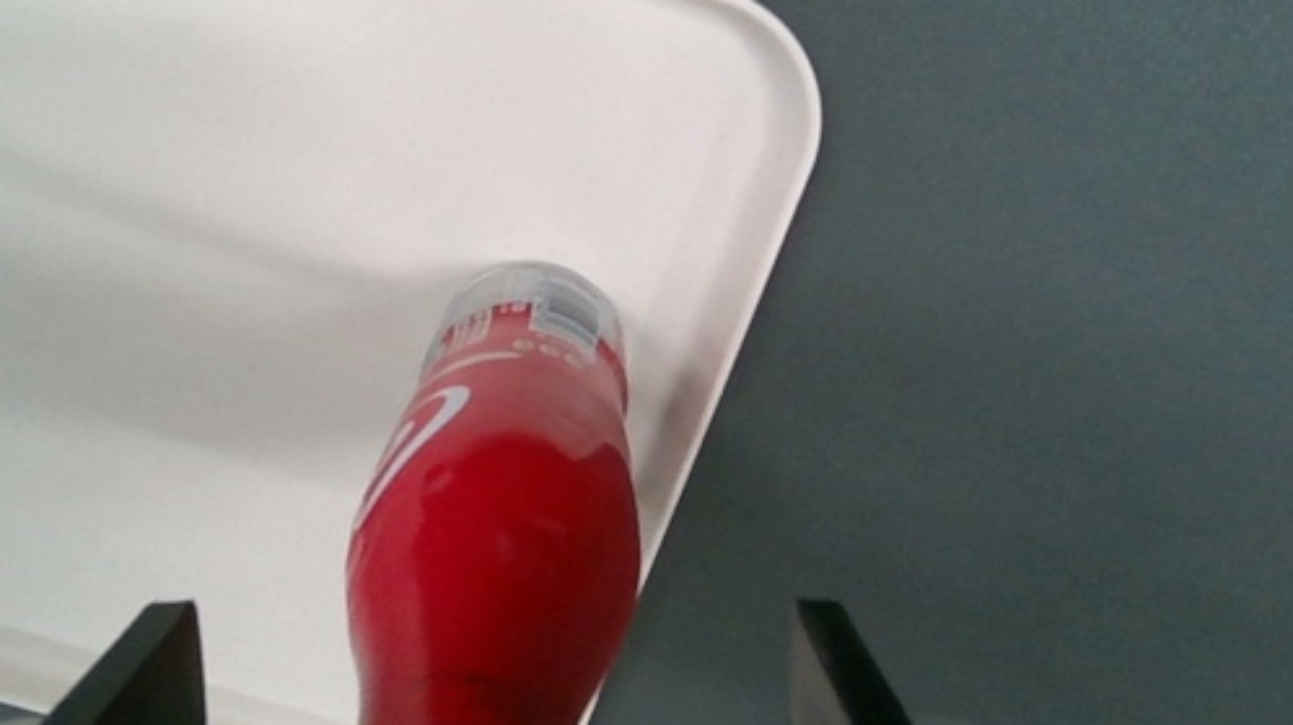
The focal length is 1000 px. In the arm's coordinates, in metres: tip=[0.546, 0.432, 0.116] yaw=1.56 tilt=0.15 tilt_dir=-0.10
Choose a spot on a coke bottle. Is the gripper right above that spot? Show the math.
Coke bottle: pixel (498, 537)
Where the gripper would land: (485, 621)
Offset right in the picture: about 0.003 m
Offset up in the picture: about 0.016 m
Picture right, in the arm's axes = (cos(yaw), sin(yaw)) = (cos(1.56), sin(1.56)) = (0.011, 1.000)
Picture up, in the arm's axes = (-sin(yaw), cos(yaw)) = (-1.000, 0.011)
Move = offset right * picture right + offset up * picture up = 0.003 * (0.011, 1.000) + 0.016 * (-1.000, 0.011) = (-0.016, 0.003) m
Target = tip + move = (0.546, 0.432) + (-0.016, 0.003) = (0.530, 0.435) m
Distance to move = sqrt((-0.016)^2 + 0.003^2) = 0.016 m
Lined up (within 0.02 m)? 0.016 < 0.02, so yes
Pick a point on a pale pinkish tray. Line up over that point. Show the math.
Pale pinkish tray: pixel (97, 174)
Where the gripper would land: (485, 621)
Offset right in the picture: about -0.113 m
Offset up in the picture: about 0.051 m
Picture right, in the arm's axes = (cos(yaw), sin(yaw)) = (cos(1.56), sin(1.56)) = (0.011, 1.000)
Picture up, in the arm's axes = (-sin(yaw), cos(yaw)) = (-1.000, 0.011)
Move = offset right * picture right + offset up * picture up = -0.113 * (0.011, 1.000) + 0.051 * (-1.000, 0.011) = (-0.052, -0.112) m
Target = tip + move = (0.546, 0.432) + (-0.052, -0.112) = (0.494, 0.320) m
Distance to move = sqrt((-0.052)^2 + (-0.112)^2) = 0.123 m
Lined up before the move (within 0.02 m)? 0.123 >= 0.02, so no
